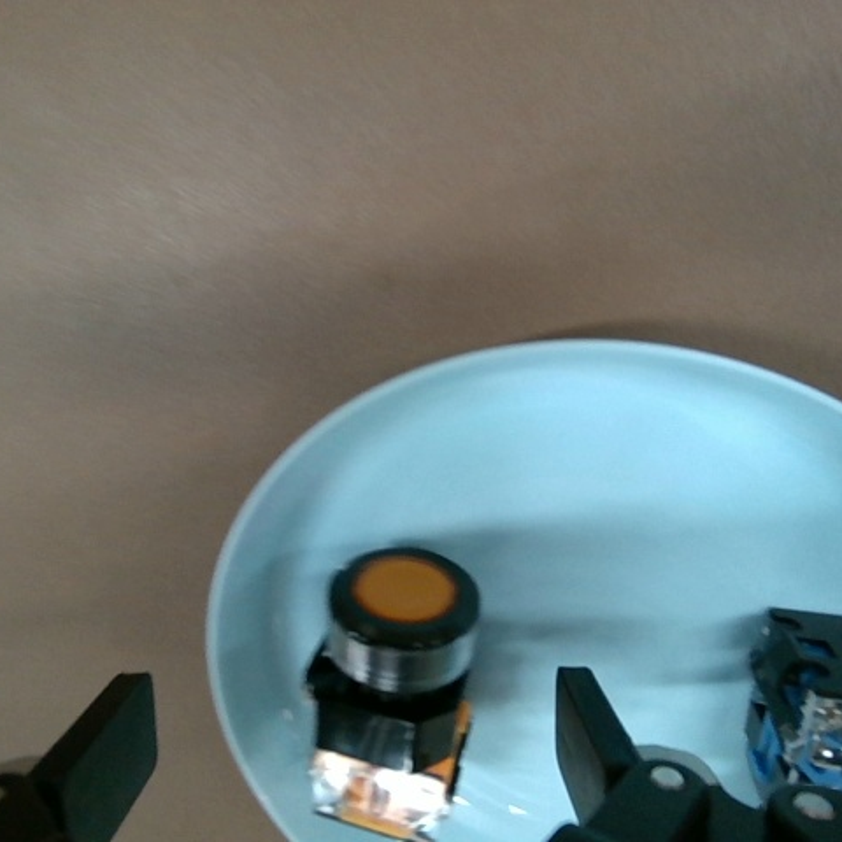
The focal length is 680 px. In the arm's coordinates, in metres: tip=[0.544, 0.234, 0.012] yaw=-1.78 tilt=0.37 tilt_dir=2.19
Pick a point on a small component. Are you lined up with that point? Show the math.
Small component: pixel (388, 670)
Going straight down, the gripper lands at: (361, 685)
Gap right in the picture ≈ 0.010 m
Gap up in the picture ≈ 0.015 m
Picture right, in the arm's axes = (cos(yaw), sin(yaw)) = (cos(-1.78), sin(-1.78)) = (-0.208, -0.978)
Picture up, in the arm's axes = (-sin(yaw), cos(yaw)) = (0.978, -0.208)
Move = gap right × picture right + gap up × picture up = 0.010 × (-0.208, -0.978) + 0.015 × (0.978, -0.208) = (0.013, -0.013) m
Target = tip + move = (0.544, 0.234) + (0.013, -0.013) = (0.557, 0.221) m
Distance to move = √(0.013² + (-0.013)²) = 0.018 m
Lined up (within 0.02 m)? 0.018 < 0.02, so yes
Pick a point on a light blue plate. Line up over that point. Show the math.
Light blue plate: pixel (634, 495)
Going straight down, the gripper lands at: (361, 685)
Gap right in the picture ≈ 0.059 m
Gap up in the picture ≈ 0.048 m
Picture right, in the arm's axes = (cos(yaw), sin(yaw)) = (cos(-1.78), sin(-1.78)) = (-0.208, -0.978)
Picture up, in the arm's axes = (-sin(yaw), cos(yaw)) = (0.978, -0.208)
Move = gap right × picture right + gap up × picture up = 0.059 × (-0.208, -0.978) + 0.048 × (0.978, -0.208) = (0.035, -0.068) m
Target = tip + move = (0.544, 0.234) + (0.035, -0.068) = (0.579, 0.166) m
Distance to move = √(0.035² + (-0.068)²) = 0.076 m
Lined up already (within 0.02 m)? 0.076 ≥ 0.02, so no
